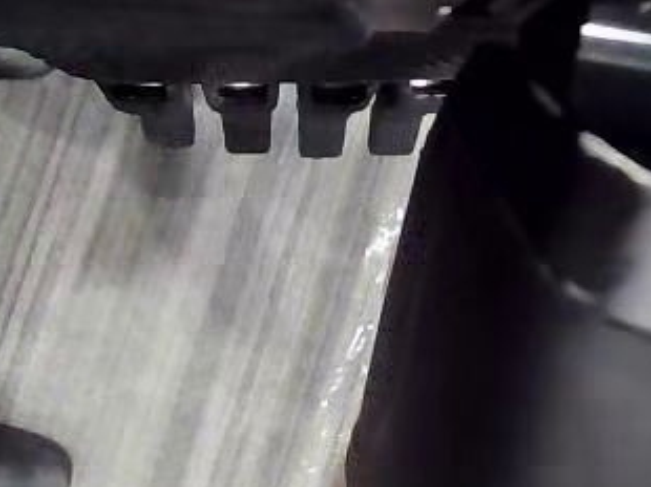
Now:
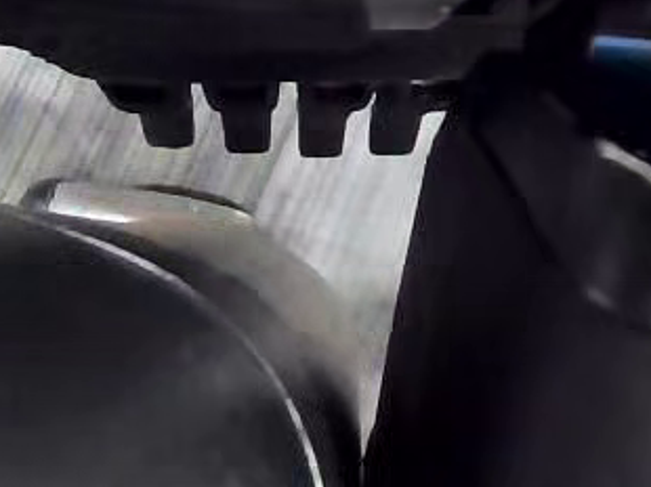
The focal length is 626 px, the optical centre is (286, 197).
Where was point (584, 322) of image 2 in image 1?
on the gripper
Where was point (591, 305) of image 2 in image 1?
on the gripper
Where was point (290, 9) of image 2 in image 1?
on the gripper
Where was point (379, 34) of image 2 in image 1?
on the gripper
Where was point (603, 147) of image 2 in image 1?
on the gripper
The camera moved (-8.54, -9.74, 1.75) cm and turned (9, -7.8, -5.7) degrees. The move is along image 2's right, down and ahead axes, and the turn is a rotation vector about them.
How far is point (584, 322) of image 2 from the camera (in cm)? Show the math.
Same point in image 1: it moves with the camera, so can't triangulate
Depth ≈ 4.7 cm
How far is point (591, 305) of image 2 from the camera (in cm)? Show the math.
Same point in image 1: it moves with the camera, so can't triangulate
Depth ≈ 4.7 cm
